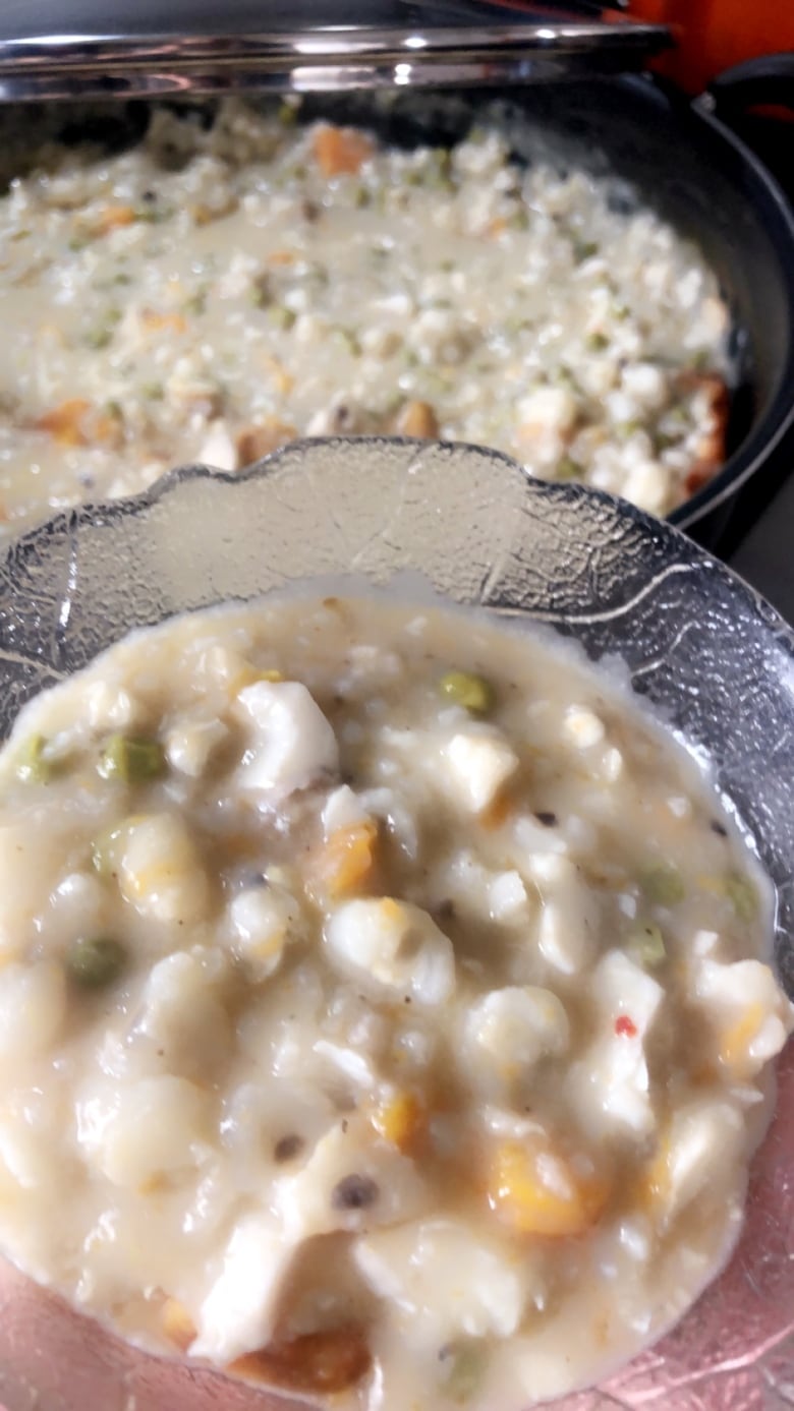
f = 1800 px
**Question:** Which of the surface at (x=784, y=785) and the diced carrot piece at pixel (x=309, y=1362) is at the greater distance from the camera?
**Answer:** the surface at (x=784, y=785)

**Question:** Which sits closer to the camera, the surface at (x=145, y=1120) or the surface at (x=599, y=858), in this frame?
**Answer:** the surface at (x=145, y=1120)

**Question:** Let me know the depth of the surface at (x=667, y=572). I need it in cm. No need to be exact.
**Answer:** 34 cm

